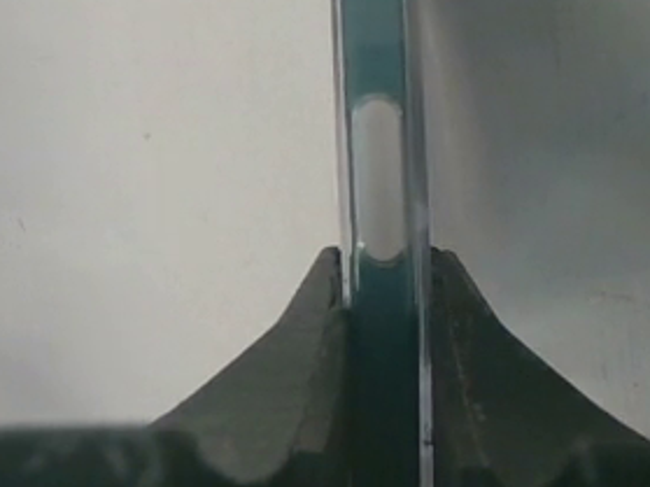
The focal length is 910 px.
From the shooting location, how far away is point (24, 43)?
13.75 inches

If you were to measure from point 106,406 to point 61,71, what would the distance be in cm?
13.2

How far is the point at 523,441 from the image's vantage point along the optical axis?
0.245 feet

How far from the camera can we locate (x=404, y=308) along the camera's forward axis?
11.2 cm

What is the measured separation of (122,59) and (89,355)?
133 millimetres

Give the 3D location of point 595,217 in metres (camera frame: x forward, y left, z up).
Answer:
(0.160, -0.048, 0.005)

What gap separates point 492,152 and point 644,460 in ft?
0.477

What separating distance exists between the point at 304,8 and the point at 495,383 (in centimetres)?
14.0

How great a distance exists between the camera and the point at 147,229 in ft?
0.995

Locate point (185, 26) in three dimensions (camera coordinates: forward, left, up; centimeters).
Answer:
(25.4, 3.9, 6.1)

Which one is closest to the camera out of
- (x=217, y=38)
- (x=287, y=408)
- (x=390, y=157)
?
(x=287, y=408)

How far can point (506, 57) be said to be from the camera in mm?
166

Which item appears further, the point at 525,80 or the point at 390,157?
the point at 525,80

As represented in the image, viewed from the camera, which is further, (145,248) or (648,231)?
(145,248)

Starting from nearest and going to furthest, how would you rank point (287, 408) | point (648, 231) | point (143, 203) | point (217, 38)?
point (287, 408) → point (648, 231) → point (217, 38) → point (143, 203)

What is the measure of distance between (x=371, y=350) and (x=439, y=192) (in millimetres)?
83

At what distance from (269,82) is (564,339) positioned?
0.101 m

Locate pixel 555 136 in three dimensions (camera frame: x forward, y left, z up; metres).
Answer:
(0.162, -0.042, 0.019)

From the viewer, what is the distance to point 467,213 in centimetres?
18.5

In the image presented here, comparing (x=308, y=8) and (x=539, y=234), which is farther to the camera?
(x=308, y=8)

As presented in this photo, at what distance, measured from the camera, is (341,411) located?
0.092m

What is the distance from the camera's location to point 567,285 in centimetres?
16.9

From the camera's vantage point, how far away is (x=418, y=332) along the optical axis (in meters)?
0.112
